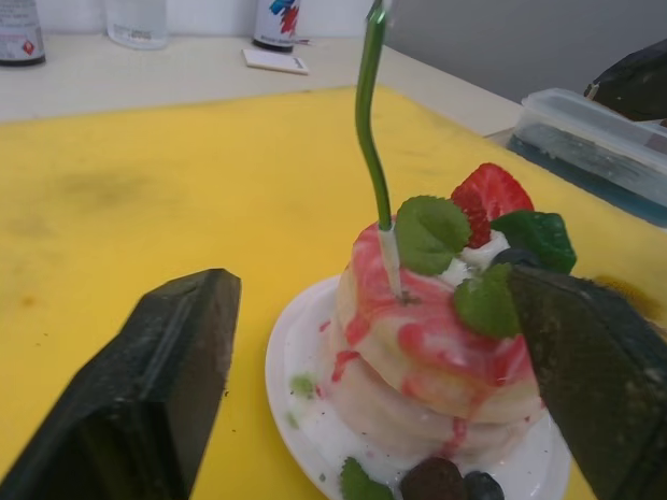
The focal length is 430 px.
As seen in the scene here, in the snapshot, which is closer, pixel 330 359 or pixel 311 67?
pixel 330 359

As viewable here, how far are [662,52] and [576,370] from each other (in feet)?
0.432

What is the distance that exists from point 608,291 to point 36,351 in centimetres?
18.6

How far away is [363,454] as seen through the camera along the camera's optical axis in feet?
0.471

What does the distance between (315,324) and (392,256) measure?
0.237 feet

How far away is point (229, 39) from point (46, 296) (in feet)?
1.749

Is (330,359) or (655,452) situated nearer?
(655,452)

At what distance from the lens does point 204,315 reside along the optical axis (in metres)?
0.074

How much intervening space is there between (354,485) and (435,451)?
0.093 feet

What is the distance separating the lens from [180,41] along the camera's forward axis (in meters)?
0.549

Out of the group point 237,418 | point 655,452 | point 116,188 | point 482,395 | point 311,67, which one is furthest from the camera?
point 311,67

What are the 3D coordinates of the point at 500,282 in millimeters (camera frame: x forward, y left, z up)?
(115, -46, -9)

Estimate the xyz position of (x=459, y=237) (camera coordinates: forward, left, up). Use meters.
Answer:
(0.125, -0.037, 0.004)

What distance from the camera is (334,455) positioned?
14.2cm

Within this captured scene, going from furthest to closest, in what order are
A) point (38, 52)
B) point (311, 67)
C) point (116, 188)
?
point (311, 67) > point (38, 52) > point (116, 188)

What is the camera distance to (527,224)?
132mm

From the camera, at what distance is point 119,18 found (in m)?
0.469

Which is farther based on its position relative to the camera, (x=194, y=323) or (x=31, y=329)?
(x=31, y=329)

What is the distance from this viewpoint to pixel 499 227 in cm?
13.9

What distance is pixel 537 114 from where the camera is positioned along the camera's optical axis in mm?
482

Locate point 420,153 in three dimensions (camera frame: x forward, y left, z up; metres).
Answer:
(0.393, -0.081, 0.090)

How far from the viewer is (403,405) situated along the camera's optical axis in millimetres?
134

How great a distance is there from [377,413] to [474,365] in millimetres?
42
